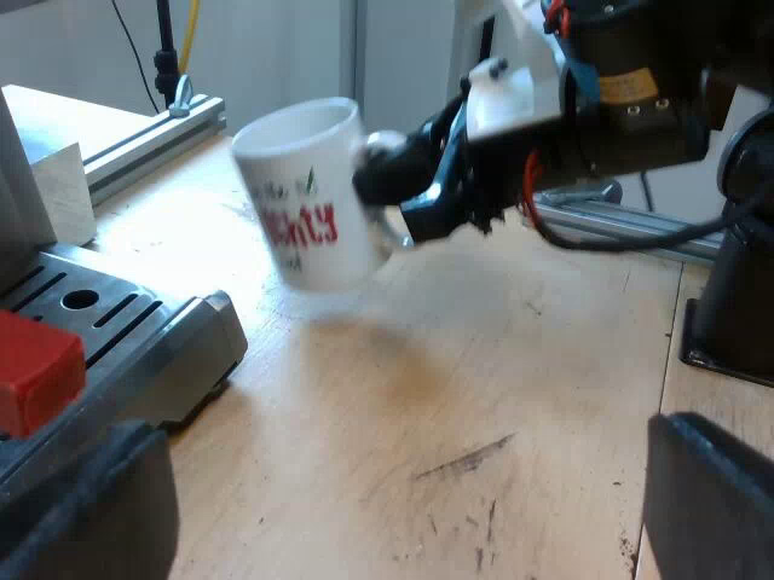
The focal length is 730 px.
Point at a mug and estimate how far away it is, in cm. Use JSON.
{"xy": [308, 199], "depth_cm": 42.2}
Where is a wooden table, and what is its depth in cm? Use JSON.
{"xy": [484, 399], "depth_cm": 44.4}
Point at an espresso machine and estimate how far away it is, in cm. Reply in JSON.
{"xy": [121, 320], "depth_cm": 39.0}
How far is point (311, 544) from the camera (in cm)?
35.2
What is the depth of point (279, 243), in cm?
44.9
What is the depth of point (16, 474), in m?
0.306
